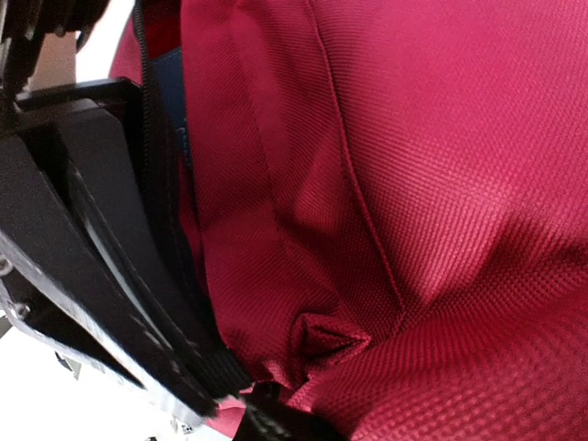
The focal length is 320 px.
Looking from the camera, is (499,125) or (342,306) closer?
(499,125)

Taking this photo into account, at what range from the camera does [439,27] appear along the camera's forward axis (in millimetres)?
70

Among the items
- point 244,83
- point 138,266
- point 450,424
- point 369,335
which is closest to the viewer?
point 450,424

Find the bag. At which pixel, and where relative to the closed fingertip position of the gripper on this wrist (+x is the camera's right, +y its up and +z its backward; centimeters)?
(440,184), offset (3.6, 6.1, 2.0)

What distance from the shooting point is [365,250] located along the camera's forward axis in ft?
0.302

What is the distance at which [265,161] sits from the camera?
11.6 centimetres

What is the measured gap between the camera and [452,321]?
64mm

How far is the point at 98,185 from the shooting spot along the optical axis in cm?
6.3

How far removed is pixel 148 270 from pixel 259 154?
68mm

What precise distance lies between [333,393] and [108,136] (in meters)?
0.083

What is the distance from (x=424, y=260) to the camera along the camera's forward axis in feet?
0.253

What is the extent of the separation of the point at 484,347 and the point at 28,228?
0.297 ft

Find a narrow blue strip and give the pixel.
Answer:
(170, 93)

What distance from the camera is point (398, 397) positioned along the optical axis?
0.164 feet

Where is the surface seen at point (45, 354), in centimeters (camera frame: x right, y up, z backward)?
(-67.7, -37.2, -65.2)

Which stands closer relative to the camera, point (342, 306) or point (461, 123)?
point (461, 123)

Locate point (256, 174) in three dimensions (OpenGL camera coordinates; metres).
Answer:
(-0.011, 0.017, -0.116)

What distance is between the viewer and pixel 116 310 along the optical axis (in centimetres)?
5.4

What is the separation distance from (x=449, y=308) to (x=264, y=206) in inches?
2.84
